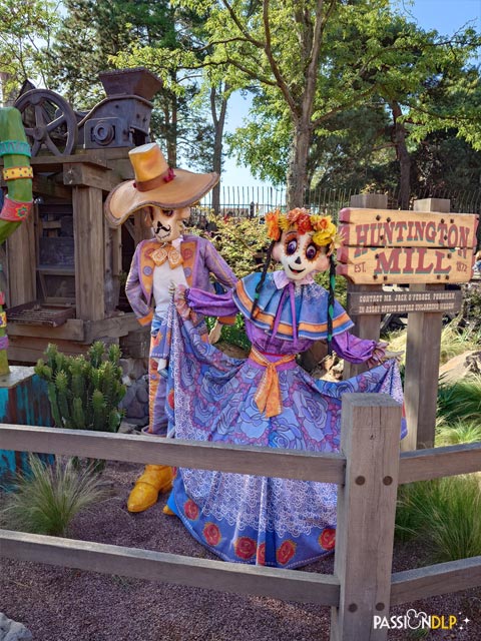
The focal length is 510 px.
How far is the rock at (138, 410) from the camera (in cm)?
475.8
